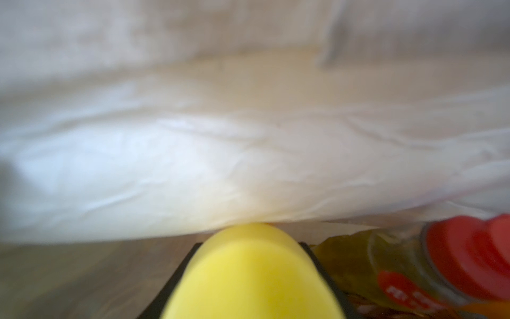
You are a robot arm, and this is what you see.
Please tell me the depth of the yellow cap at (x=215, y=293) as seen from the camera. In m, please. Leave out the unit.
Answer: 0.056
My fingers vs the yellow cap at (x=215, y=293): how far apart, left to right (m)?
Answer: left 0.011
